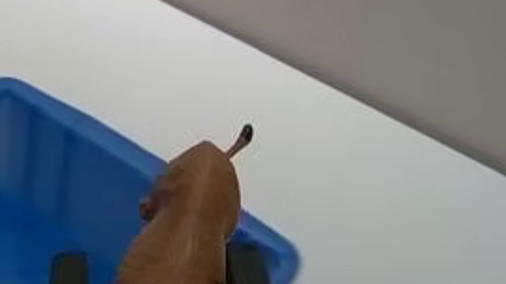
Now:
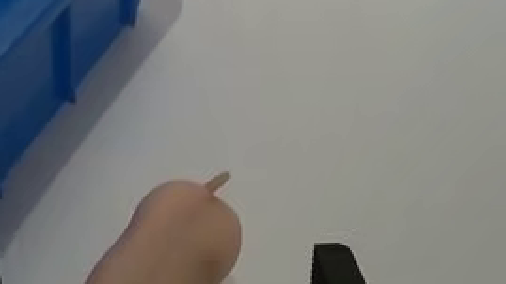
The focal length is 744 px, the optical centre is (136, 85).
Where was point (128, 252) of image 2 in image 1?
out of view
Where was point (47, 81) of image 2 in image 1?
out of view
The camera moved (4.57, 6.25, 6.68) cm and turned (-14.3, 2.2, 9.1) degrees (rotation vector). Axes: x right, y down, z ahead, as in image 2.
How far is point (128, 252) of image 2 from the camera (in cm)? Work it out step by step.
In image 1: out of view, so can't triangulate
Depth ≈ 18.8 cm
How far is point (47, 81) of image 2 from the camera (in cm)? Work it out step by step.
In image 1: out of view, so can't triangulate
Depth ≈ 25.2 cm
